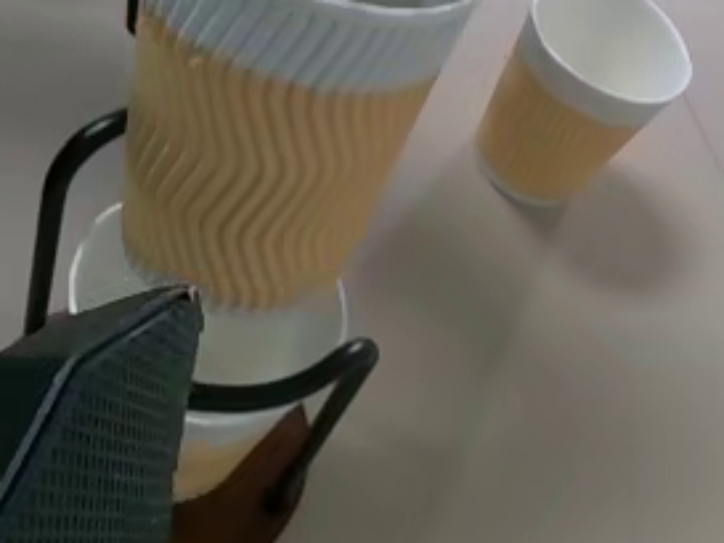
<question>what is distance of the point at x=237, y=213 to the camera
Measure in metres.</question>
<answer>0.227</answer>
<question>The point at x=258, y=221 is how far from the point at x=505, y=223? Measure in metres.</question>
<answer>0.239</answer>
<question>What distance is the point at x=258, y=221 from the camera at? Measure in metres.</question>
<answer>0.228</answer>
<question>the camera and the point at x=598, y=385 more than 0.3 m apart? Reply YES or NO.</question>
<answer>YES.</answer>
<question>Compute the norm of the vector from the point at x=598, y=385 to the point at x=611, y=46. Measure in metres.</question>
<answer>0.142</answer>
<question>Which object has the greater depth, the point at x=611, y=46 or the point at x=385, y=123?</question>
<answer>point at x=611, y=46</answer>
